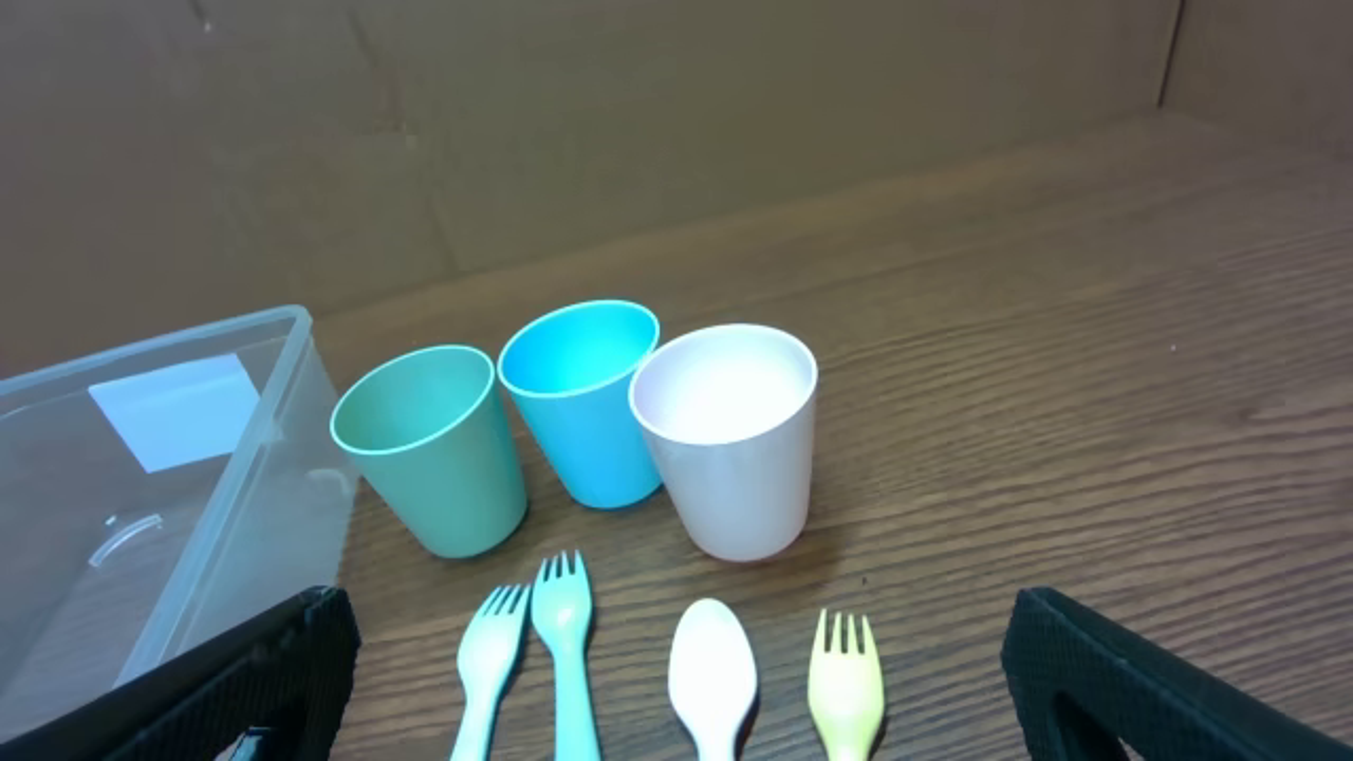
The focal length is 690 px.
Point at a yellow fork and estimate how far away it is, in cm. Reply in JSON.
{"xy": [848, 704], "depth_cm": 23.2}
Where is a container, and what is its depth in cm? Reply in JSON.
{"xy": [180, 476], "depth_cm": 40.4}
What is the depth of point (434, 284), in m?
0.613
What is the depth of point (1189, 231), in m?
0.454
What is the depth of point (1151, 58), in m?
0.614
